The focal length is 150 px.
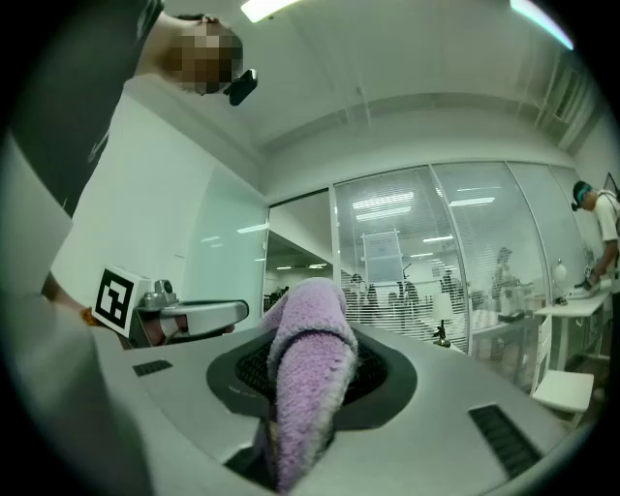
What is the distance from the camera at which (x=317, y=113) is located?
1659mm

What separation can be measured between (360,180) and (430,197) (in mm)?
718

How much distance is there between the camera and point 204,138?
132.8 centimetres

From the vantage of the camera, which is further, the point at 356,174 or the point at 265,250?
the point at 265,250

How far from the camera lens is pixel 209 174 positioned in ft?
3.860

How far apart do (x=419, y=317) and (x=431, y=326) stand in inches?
4.97

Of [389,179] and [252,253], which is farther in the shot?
[252,253]

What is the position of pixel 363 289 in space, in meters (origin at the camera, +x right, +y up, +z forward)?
(0.445, -0.344, 1.194)

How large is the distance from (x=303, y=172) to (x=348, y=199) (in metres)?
0.761

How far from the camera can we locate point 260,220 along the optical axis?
1763 millimetres

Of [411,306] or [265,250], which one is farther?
[265,250]

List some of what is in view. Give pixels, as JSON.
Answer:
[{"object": "purple cloth", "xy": [308, 367]}]

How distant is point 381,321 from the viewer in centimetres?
105.8

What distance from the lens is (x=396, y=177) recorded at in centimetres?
128.2

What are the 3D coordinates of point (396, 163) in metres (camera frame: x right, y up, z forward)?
(0.895, 0.909, 1.290)

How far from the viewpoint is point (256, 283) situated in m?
1.599

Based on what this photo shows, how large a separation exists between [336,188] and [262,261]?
1216mm

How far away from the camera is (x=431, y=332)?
851 mm
